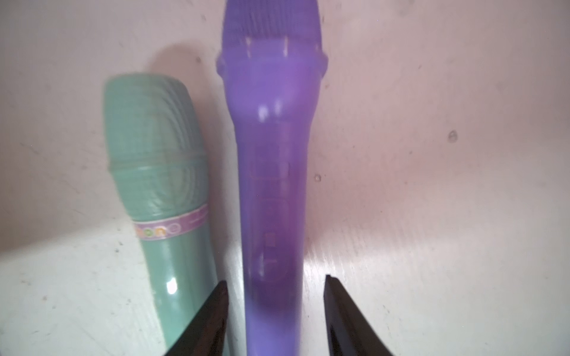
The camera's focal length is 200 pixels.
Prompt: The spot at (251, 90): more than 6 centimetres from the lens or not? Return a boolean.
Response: True

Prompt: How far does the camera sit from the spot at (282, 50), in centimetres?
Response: Approx. 7.2 centimetres

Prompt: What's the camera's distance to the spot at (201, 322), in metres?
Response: Approx. 0.069 metres

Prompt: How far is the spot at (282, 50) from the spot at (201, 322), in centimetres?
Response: Approx. 9.4 centimetres

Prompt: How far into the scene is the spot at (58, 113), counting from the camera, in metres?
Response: Approx. 0.130 metres

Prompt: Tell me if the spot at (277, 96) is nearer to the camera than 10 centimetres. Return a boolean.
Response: True

